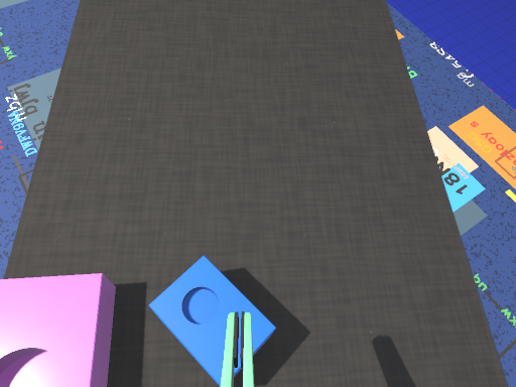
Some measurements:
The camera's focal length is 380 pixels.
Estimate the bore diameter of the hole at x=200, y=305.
0.021 metres
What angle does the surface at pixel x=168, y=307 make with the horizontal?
0 deg
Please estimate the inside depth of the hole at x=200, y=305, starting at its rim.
0.005 metres
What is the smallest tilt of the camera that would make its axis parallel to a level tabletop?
61 deg
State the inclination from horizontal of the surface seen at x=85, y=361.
0 deg
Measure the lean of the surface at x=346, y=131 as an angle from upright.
90 deg
